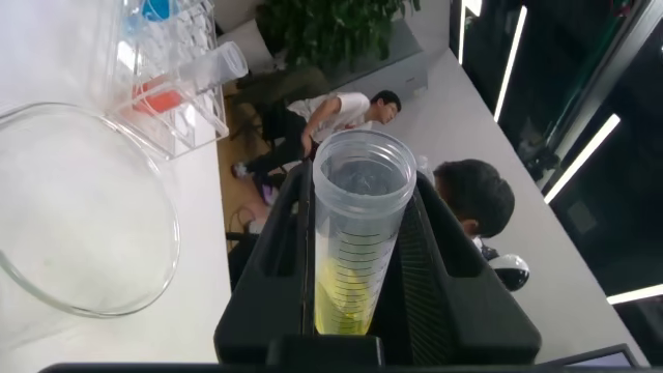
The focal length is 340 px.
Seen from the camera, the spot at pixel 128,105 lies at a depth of 29.4 centimetres.
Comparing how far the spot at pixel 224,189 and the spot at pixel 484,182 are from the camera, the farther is the spot at pixel 224,189.
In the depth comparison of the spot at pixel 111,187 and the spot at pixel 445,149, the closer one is the spot at pixel 111,187.
